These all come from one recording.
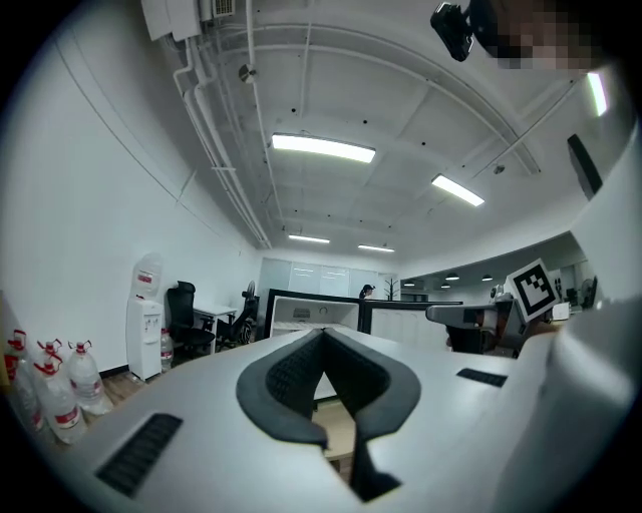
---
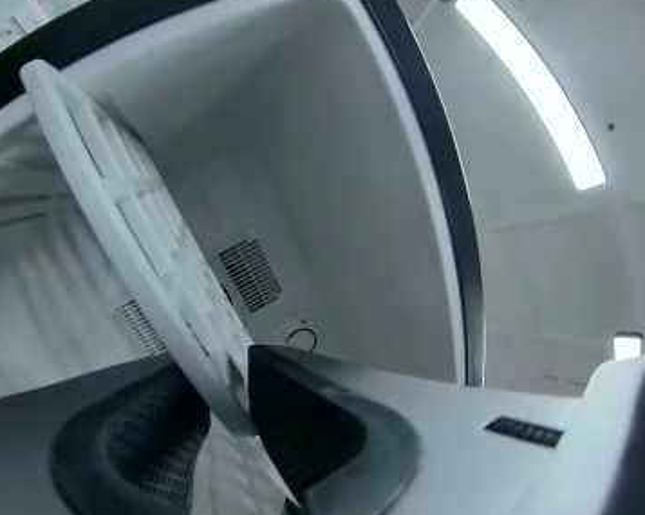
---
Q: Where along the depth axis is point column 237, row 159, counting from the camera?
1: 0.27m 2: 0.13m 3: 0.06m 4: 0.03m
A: 1
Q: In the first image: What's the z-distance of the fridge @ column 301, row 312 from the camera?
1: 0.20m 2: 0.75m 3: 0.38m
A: 2
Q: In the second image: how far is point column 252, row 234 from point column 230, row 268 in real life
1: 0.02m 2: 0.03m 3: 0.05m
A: 3
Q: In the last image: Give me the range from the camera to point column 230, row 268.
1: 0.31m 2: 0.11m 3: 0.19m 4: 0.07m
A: 1
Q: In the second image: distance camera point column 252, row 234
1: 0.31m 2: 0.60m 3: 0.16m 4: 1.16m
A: 1
